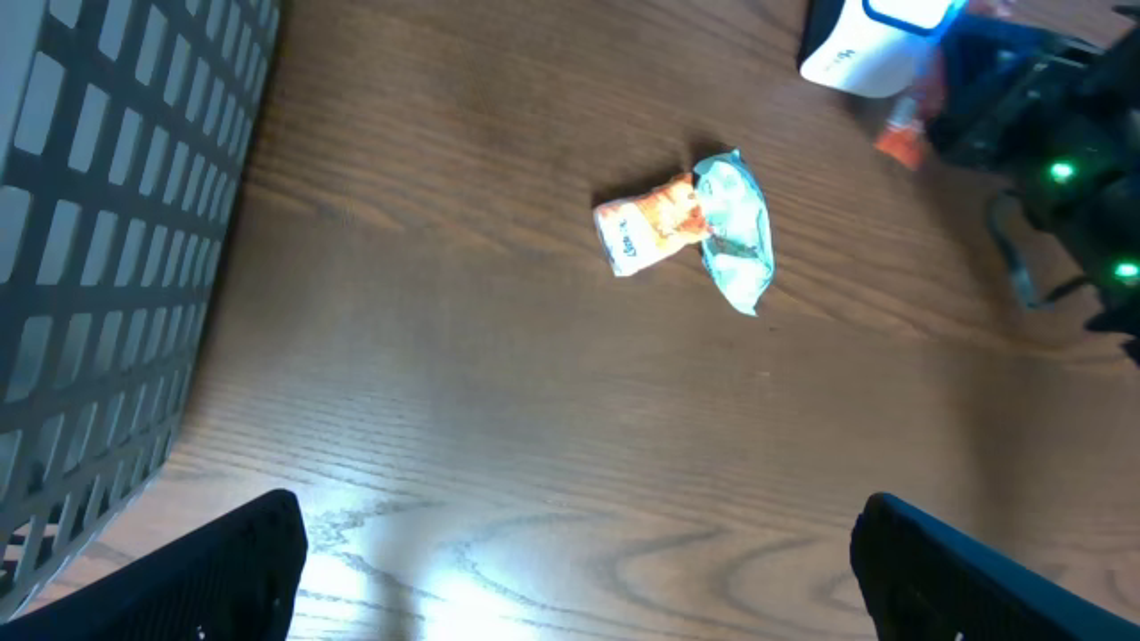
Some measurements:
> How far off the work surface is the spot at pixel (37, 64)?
It's 0.240 meters up.
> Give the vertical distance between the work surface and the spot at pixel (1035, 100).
It's 0.178 meters up.
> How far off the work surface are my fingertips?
I'd estimate 0.324 meters.
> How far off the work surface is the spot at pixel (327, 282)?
It's 0.000 meters up.
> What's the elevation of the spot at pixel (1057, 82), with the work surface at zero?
It's 0.185 meters up.
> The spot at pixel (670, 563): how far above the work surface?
It's 0.000 meters up.
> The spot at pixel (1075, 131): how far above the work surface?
It's 0.193 meters up.
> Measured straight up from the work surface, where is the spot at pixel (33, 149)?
Its height is 0.234 meters.
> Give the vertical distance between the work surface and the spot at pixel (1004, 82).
Its height is 0.177 meters.
